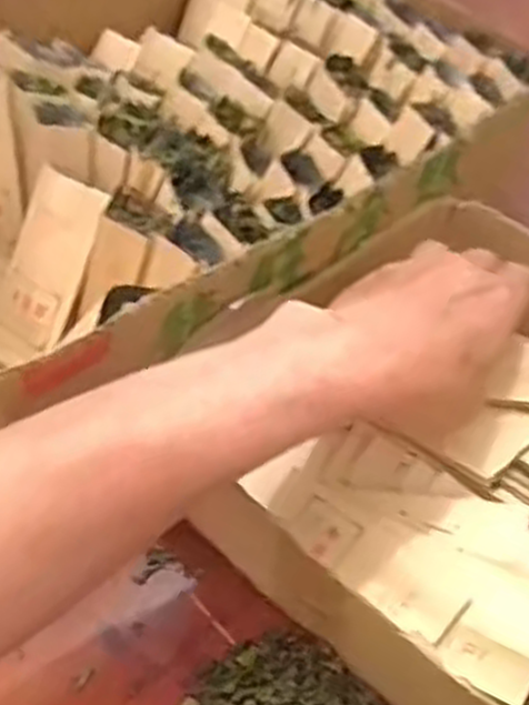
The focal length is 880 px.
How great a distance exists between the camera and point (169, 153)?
1.514 feet

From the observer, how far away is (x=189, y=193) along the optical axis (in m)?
0.451

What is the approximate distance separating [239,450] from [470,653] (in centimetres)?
15.1

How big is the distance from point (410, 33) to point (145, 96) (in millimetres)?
158

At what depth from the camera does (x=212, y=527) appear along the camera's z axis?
1.265ft

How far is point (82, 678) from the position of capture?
0.394 meters

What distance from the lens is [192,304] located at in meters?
0.404

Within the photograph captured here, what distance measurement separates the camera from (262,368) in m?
0.334

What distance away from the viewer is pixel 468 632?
384 mm

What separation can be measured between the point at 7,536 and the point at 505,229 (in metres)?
0.338

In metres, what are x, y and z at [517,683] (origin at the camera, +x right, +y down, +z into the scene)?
(0.108, 0.141, 0.371)

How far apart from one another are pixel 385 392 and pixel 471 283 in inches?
3.05

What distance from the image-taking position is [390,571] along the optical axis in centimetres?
40.4

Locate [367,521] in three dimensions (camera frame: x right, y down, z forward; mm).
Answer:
(49, 81, 422)

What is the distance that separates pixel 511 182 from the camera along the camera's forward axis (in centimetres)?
63.5

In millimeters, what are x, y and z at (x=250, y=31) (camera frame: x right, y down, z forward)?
(-11, -187, 571)

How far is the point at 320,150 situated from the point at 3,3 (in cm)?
20.2
